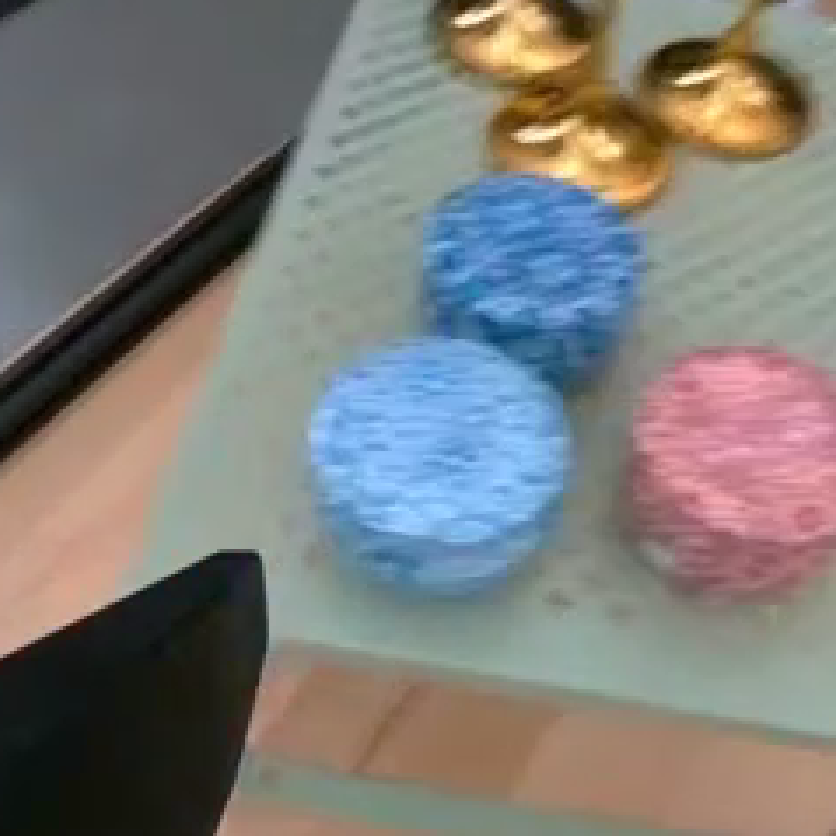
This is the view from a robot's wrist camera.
gripper opening for the round blue patterned dish @ [442, 428]: 6.2 cm
depth reading for the pale green perforated stand @ [781, 243]: 39.7 cm
estimated depth of the round blue patterned dish @ [442, 428]: 28.0 cm
